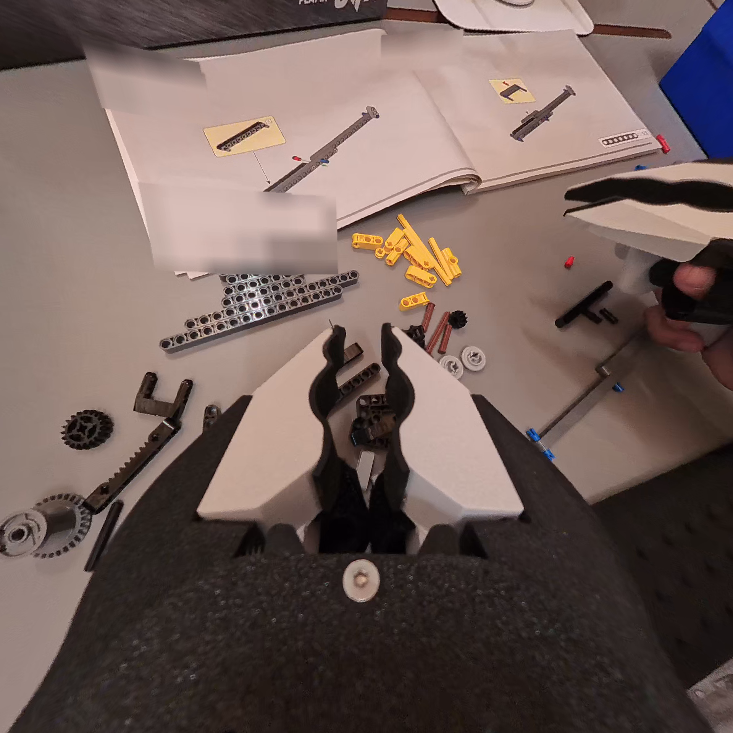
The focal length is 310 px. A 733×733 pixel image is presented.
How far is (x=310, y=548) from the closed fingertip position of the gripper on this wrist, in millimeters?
121

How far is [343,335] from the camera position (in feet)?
0.452

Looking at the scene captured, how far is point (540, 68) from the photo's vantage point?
0.347 m

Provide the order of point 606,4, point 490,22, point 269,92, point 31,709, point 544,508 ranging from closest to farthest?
point 31,709, point 544,508, point 269,92, point 490,22, point 606,4

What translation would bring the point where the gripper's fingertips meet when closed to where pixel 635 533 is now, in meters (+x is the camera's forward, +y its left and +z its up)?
(0.039, -0.168, -0.119)

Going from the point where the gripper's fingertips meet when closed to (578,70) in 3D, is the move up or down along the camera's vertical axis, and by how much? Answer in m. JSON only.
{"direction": "up", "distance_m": 0.334}

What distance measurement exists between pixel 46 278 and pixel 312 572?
0.249 m

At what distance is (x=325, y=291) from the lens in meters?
0.215

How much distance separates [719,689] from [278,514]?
307mm

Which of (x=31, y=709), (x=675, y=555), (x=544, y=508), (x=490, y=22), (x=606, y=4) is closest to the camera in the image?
(x=31, y=709)

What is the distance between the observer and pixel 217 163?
0.768 ft

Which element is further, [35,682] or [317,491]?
[35,682]

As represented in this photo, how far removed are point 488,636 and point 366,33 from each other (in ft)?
1.431

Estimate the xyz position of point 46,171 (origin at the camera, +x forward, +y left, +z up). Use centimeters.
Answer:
(20.8, 21.7, 13.2)

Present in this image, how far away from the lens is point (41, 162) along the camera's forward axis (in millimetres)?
209

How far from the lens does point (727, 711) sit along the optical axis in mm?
177

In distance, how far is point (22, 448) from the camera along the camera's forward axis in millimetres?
162

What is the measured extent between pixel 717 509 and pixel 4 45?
1.906 feet

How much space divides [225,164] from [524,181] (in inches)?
10.46

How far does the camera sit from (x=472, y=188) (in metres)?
0.271

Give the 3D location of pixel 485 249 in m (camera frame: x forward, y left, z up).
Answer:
(0.262, -0.101, 0.099)

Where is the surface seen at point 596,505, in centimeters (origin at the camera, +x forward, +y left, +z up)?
(20.5, -15.4, -9.3)

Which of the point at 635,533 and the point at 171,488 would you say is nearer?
the point at 171,488

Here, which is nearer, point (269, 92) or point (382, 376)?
point (382, 376)

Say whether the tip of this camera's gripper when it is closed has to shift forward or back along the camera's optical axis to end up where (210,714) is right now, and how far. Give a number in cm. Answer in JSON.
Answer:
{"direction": "back", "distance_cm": 11.5}

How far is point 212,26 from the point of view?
260 mm

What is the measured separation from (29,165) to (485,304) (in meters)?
0.336
